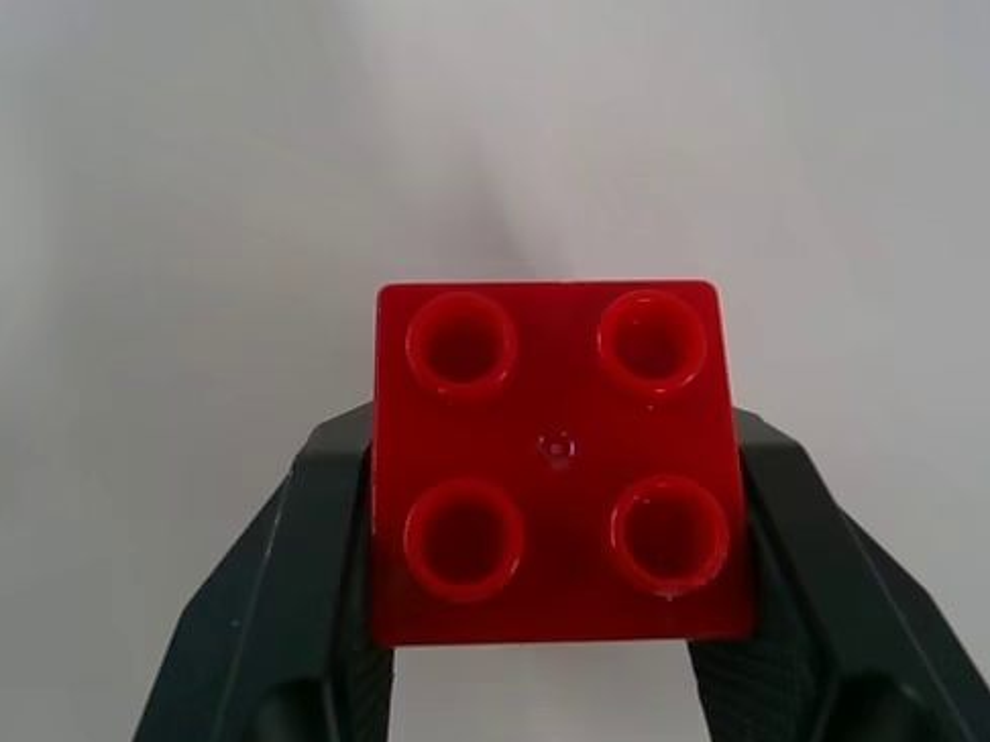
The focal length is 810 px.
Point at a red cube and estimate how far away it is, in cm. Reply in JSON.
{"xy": [559, 484], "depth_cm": 7.0}
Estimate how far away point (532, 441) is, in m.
0.071
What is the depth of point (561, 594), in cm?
6.8
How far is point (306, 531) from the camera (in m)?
0.068
